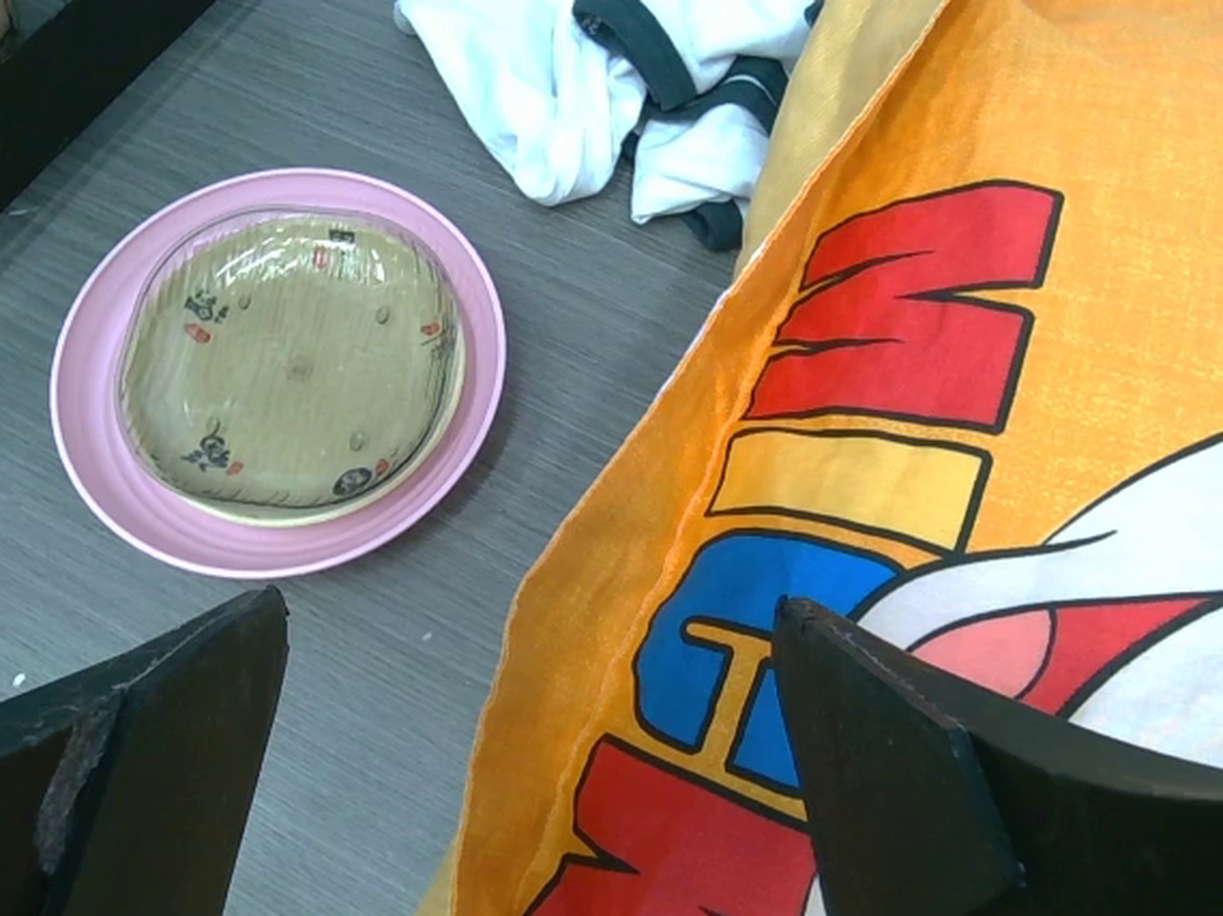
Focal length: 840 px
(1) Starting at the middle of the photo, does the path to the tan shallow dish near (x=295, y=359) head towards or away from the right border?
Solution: away from
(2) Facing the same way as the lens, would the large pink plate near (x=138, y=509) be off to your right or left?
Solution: left
